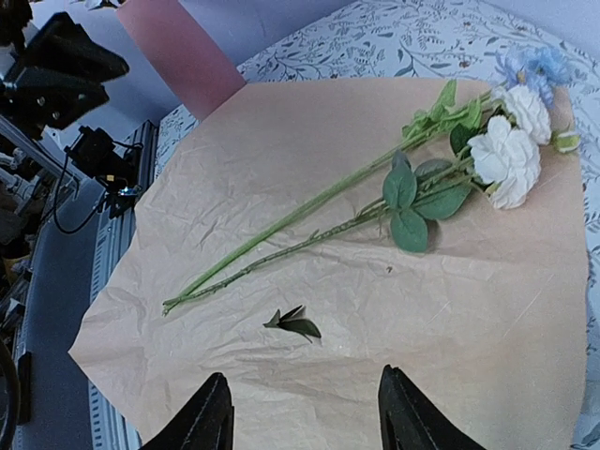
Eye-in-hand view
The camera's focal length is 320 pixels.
Before the grasp: does the green leaf at (x=409, y=227) fit within a 17 mm grip aperture?
[A] No [B] Yes
A
Quick one: depth of the pink vase?
[A] 449 mm [B] 110 mm [C] 281 mm [D] 176 mm
A
Of the stem at (x=376, y=213) and the paper at (x=480, y=318), which lies nearer to the camera?
[A] the paper [B] the stem
A
Estimate how far the stem at (x=376, y=213) lies from the green leaf at (x=409, y=227) in the physical scene.
[A] 9 mm [B] 17 mm [C] 35 mm
C
